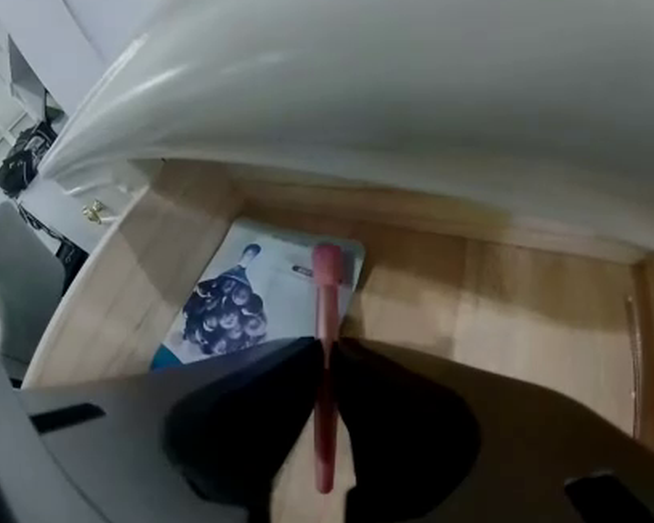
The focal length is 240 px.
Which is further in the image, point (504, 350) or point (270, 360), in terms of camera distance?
point (504, 350)

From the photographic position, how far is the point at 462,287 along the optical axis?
0.119 meters

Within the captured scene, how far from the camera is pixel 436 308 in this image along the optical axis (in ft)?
0.393

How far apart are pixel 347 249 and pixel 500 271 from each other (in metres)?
0.088

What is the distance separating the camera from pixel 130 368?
13.5cm

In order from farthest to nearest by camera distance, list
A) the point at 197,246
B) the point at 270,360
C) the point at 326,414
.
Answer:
the point at 197,246, the point at 326,414, the point at 270,360

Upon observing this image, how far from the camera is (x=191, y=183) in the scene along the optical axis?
14.9 centimetres

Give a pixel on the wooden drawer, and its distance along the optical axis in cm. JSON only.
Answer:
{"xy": [526, 295], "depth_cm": 10.6}

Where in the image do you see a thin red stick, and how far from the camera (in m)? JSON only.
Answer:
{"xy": [329, 270], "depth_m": 0.126}

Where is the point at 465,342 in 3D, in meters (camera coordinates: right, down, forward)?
(0.067, 0.041, 0.109)

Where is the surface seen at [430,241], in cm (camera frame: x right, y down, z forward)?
(6.0, -1.0, 13.4)

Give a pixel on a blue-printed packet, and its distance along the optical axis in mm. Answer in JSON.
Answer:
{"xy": [234, 299], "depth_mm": 155}

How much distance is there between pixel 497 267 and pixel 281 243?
0.441 ft

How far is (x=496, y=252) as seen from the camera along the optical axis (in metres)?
0.119

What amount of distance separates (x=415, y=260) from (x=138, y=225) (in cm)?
16.7

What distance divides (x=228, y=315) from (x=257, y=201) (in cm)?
9.1

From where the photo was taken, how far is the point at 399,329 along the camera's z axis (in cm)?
12.1

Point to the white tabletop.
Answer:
(494,39)

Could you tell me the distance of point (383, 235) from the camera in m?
0.145

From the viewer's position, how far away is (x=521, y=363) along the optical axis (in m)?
0.096

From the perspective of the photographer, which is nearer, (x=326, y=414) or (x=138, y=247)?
(x=326, y=414)
